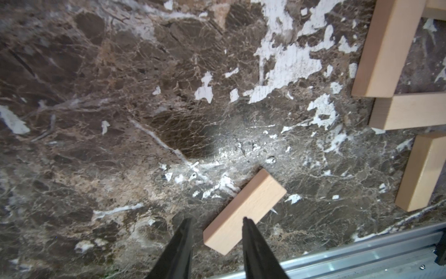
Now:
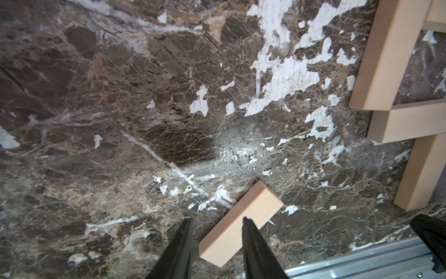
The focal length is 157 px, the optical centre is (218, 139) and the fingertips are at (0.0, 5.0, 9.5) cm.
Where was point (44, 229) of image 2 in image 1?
[53, 215]
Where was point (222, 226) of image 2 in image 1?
[225, 215]
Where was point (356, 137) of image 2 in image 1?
[358, 125]
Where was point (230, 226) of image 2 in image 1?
[234, 214]
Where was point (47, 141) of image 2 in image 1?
[56, 127]
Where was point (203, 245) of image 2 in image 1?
[208, 233]
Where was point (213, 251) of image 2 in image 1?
[217, 239]
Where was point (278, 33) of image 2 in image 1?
[281, 20]
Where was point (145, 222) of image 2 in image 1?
[150, 209]
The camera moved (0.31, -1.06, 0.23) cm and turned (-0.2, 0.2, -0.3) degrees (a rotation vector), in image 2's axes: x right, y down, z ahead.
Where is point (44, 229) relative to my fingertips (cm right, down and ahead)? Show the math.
Match in image 1: (53, 215)
Lens distortion: small
Without the rotation = (53, 215) rotated by (0.2, -0.2, 0.3) degrees = (52, 214)
Shift in y = 214 − 229 = -15 px
Pixels from centre = 214 − 139 = 75 px
Depth = (focal length × move down − pixels from centre × move ahead) ÷ shift = (157 × (-1.06) − 75 × 0.23) ÷ (-15) = (-166.42 − 17.25) ÷ (-15) = -183.67 ÷ (-15) = 12.2 cm
Right of the camera ≈ -13.6 cm
Down from the camera ≈ 6.6 cm
Offset = (right, down, depth) − fingertips = (-13.6, 6.6, 12.2) − (0.0, 5.0, 9.5) = (-13.6, 1.6, 2.7) cm
Would closing now pinch that exact spot? no
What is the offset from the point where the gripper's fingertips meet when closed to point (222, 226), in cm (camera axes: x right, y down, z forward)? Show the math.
Match in image 1: (225, 215)
Lens distortion: small
Without the rotation = (225, 215) rotated by (0.2, -0.2, 0.3) degrees = (224, 214)
Shift in y = 214 − 226 = -12 px
Pixels from centre = 214 − 139 = 75 px
Depth = (focal length × move down − pixels from centre × move ahead) ÷ shift = (157 × (-1.06) − 75 × 0.23) ÷ (-12) = (-166.42 − 17.25) ÷ (-12) = -183.67 ÷ (-12) = 15.3 cm
Right of the camera ≈ 0.3 cm
Down from the camera ≈ 8.0 cm
Offset = (right, down, depth) − fingertips = (0.3, 8.0, 15.3) − (0.0, 5.0, 9.5) = (0.3, 3.0, 5.8) cm
Would closing now pinch that exact spot? no
